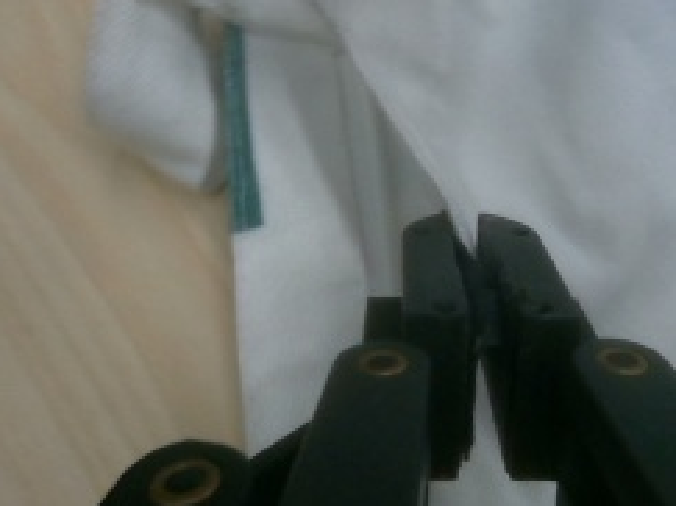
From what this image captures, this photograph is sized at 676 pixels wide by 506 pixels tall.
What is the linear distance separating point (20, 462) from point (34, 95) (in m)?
0.08

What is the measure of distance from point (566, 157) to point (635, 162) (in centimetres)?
2.0

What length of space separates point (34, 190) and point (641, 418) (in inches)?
4.84

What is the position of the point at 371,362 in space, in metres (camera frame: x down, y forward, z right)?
(0.013, 0.072, 0.004)

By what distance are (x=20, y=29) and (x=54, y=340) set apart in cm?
7.2

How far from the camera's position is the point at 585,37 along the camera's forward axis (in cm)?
16.6

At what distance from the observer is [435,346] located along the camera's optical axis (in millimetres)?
78

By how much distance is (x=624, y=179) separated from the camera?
0.16m

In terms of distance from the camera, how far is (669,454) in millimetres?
54

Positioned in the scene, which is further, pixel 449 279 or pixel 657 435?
pixel 449 279

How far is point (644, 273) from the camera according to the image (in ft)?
0.51

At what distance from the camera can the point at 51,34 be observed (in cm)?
14.3

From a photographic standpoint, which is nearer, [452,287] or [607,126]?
[452,287]

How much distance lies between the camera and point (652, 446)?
0.06m

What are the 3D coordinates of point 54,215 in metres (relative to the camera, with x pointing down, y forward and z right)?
(-0.008, 0.135, -0.060)

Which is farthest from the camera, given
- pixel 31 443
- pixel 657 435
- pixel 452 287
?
pixel 31 443

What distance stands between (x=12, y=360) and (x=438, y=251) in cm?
8.6

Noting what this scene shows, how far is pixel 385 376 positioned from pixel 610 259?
0.369 feet

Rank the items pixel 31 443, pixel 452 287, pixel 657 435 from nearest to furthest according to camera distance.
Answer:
pixel 657 435 → pixel 452 287 → pixel 31 443

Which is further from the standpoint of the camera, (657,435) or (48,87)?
(48,87)

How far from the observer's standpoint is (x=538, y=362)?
75mm

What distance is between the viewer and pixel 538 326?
0.07m

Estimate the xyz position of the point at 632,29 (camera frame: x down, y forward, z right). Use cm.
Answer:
(-6.7, 16.7, 8.7)
